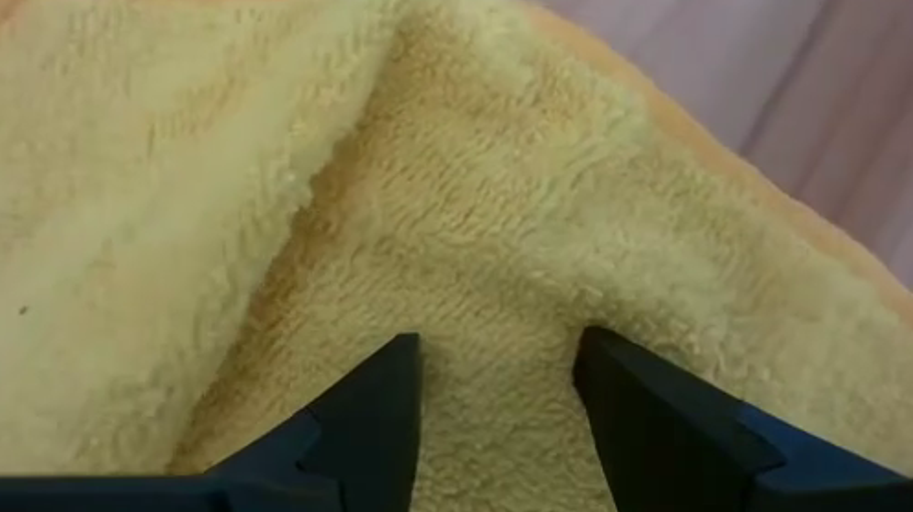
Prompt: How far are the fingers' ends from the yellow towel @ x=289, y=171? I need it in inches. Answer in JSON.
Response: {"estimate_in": 2.0}

